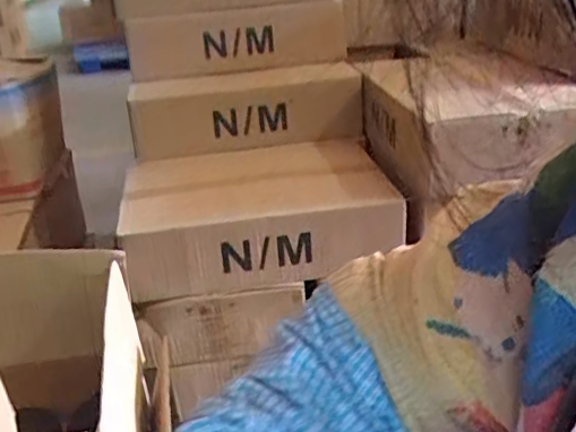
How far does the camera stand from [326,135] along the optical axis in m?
1.957

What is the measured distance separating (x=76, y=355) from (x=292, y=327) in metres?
1.033

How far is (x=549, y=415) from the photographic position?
27.8 centimetres

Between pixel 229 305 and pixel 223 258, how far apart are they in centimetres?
11.5

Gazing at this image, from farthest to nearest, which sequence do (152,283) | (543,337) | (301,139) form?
(301,139), (152,283), (543,337)

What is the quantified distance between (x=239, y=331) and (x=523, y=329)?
51.57 inches

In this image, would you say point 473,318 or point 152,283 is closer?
point 473,318

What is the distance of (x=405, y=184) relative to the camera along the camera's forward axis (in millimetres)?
1606

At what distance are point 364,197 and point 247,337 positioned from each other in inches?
17.75

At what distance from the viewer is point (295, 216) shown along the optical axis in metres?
1.587

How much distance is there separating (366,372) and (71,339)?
103.3 centimetres

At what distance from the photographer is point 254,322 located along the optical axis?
1.571 meters

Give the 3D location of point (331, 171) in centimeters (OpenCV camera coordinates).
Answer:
(11.7, -12.2, 178.0)

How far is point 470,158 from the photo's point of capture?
1.540 metres

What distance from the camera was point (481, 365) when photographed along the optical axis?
1.050 ft

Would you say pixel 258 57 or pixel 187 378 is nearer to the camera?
pixel 187 378

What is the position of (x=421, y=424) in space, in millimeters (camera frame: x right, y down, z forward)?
(75, 118, 372)

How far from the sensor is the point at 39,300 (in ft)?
3.797

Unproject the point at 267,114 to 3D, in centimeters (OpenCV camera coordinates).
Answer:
(-6.5, -32.4, 208.7)

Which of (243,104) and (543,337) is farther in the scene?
(243,104)

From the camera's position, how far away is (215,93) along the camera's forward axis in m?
2.148

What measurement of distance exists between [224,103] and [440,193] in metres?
0.864

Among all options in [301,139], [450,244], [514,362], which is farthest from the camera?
[301,139]
